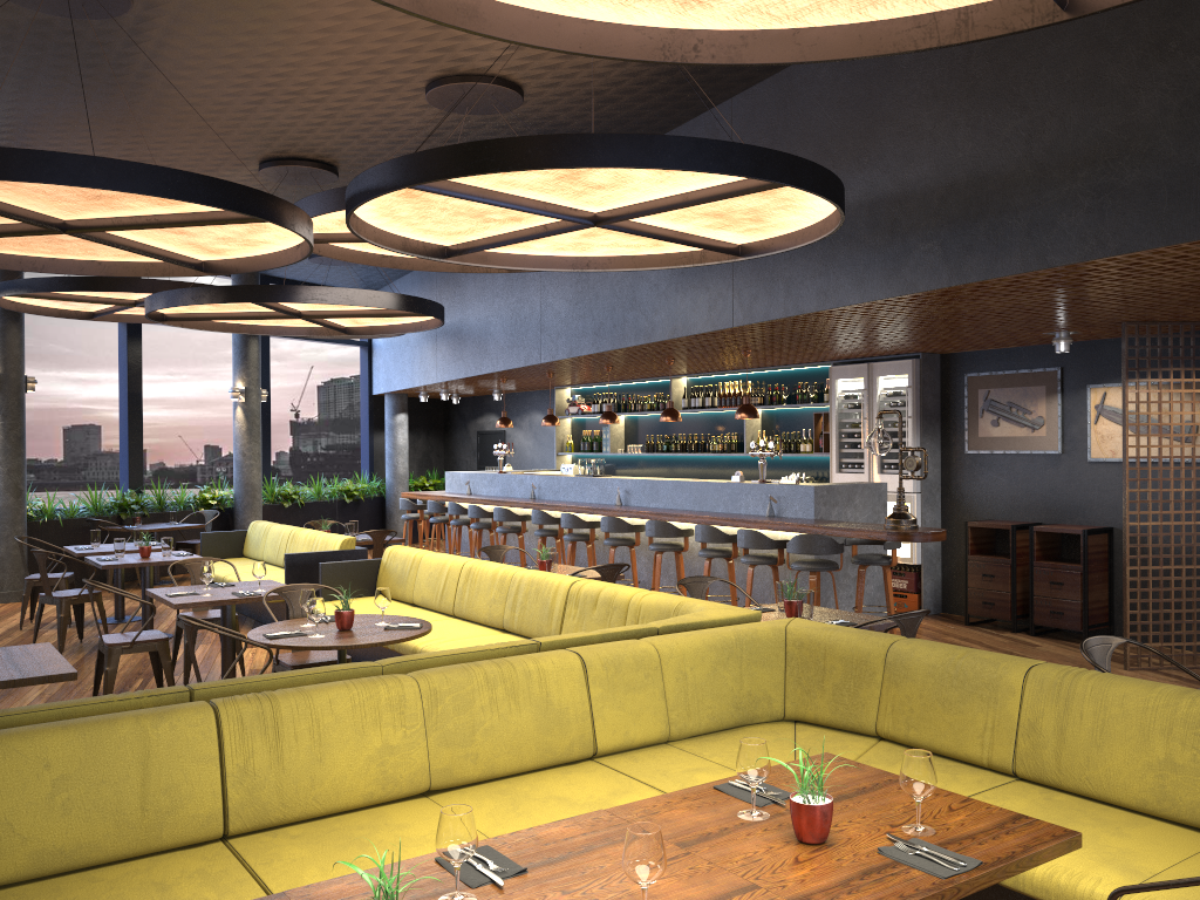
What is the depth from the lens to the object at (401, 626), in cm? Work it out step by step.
Edges: (377, 624), (420, 623)
Real size across the line of sight ~ 24.5 cm
Size in the image = sqrt((420 - 377)**2 + (624 - 623)**2) = 43 px
Focal length ~ 1040 px
Distance from the camera = focal length * real size / size in the image = 1040 * 24.5 / 43 = 592.6 cm
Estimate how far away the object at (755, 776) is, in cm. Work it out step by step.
Edges: (753, 737), (753, 821)
Real size across the line of sight ~ 23.2 cm
Size in the image = 821 - 737 = 84 px
Distance from the camera = focal length * real size / size in the image = 1040 * 23.2 / 84 = 287.2 cm
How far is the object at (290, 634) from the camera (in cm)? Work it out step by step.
Edges: (264, 636), (310, 632)
Real size across the line of sight ~ 25.1 cm
Size in the image = sqrt((310 - 264)**2 + (636 - 632)**2) = 46 px
Distance from the camera = focal length * real size / size in the image = 1040 * 25.1 / 46 = 567.5 cm
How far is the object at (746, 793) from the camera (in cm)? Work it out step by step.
Edges: (715, 789), (789, 795)
Real size across the line of sight ~ 21.8 cm
Size in the image = sqrt((789 - 715)**2 + (795 - 789)**2) = 74 px
Distance from the camera = focal length * real size / size in the image = 1040 * 21.8 / 74 = 306.4 cm
